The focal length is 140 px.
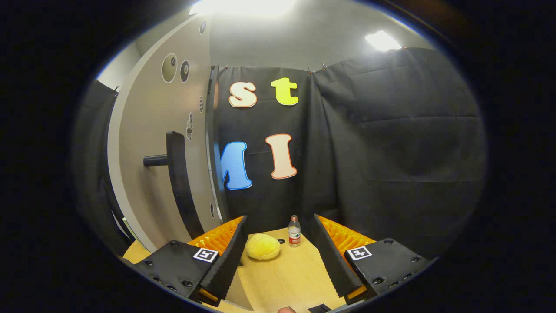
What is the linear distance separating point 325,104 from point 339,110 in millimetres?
121

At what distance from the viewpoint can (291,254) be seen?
507mm

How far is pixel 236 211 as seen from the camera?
0.80 metres

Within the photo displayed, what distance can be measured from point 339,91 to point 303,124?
0.36 m

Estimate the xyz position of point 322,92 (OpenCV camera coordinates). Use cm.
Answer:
(28.8, -56.9, 87.9)

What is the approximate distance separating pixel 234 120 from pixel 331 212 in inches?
36.36

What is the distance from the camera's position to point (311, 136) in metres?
0.87

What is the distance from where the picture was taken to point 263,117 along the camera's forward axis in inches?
32.94

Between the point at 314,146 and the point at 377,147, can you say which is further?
the point at 314,146

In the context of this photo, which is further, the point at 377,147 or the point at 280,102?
the point at 280,102

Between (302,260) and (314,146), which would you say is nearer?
(302,260)

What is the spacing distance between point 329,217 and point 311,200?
20.1 centimetres

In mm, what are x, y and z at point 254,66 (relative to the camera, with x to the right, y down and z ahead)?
(-203, -809, 811)

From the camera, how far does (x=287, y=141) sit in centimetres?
87.3

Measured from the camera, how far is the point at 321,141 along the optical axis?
0.86 m

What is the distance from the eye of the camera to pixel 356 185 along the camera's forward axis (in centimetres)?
74.0

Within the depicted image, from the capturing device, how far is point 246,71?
798 millimetres

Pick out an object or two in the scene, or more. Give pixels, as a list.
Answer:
- long black bar handle (180, 183)
- small clear plastic bottle (294, 231)
- tall cream-coloured shoe cabinet door (152, 143)
- light wooden table (295, 278)
